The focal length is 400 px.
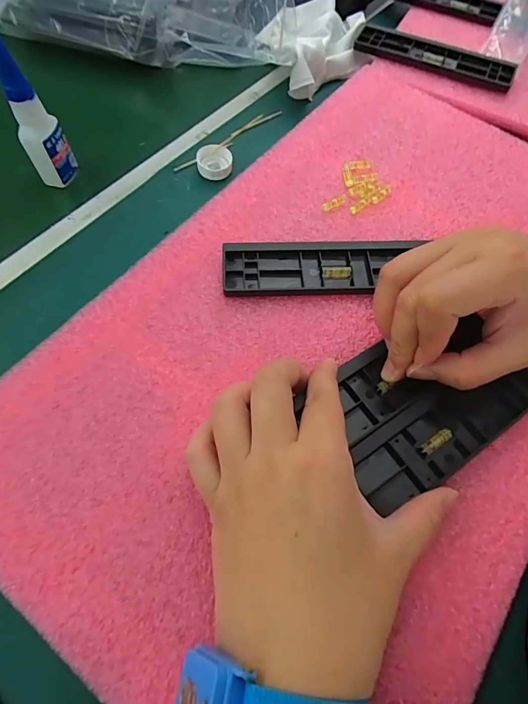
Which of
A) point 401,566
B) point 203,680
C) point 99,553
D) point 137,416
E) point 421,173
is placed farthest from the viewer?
point 421,173

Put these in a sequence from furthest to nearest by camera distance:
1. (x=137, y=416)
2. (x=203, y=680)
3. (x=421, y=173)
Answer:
1. (x=421, y=173)
2. (x=137, y=416)
3. (x=203, y=680)

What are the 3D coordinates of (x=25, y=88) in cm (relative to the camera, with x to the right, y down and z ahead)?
(-17.5, -19.4, 28.8)

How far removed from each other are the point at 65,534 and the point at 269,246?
216 millimetres

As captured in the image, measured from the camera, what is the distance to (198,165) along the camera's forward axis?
0.345 meters

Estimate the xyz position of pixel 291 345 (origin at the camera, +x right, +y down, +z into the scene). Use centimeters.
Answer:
(1.8, -0.4, 26.3)

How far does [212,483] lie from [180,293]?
0.446ft

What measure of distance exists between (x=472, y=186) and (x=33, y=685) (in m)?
0.445

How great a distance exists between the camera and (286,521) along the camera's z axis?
6.38 inches

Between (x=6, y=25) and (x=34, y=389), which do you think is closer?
(x=34, y=389)

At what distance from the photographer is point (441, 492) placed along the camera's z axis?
0.209 meters

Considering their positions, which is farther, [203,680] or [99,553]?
[99,553]

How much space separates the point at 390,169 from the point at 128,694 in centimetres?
38.5

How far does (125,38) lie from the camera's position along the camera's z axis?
405 mm

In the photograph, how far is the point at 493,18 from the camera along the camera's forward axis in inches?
17.45

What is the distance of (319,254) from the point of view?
287 mm

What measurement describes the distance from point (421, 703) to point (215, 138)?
1.337 ft

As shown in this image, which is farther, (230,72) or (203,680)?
(230,72)

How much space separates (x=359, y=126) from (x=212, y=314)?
0.236 m

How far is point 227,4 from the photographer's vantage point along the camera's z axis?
0.442 meters

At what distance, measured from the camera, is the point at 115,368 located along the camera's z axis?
0.815ft

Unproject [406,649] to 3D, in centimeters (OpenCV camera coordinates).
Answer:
(6.8, 14.2, 19.3)

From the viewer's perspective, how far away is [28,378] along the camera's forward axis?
24.2 cm
